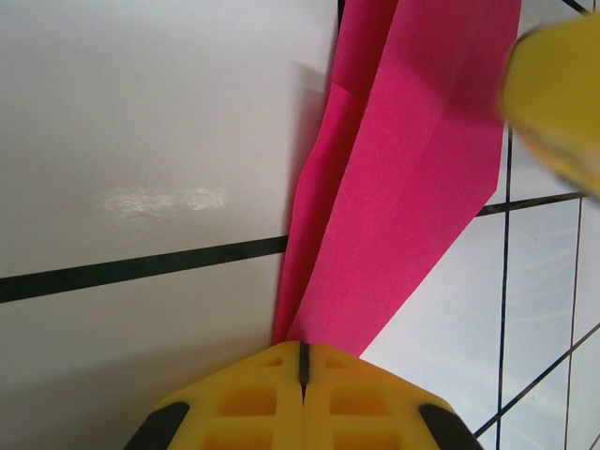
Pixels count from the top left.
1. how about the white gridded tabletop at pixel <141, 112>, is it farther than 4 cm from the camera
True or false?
True
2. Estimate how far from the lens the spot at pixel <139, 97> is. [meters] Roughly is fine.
0.07 m
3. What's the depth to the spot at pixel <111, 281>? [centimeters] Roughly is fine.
7 cm
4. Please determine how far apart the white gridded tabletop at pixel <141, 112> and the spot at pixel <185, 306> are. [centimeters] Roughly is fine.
4 cm
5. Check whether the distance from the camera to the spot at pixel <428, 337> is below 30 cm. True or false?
True
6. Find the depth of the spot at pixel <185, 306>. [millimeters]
77 mm
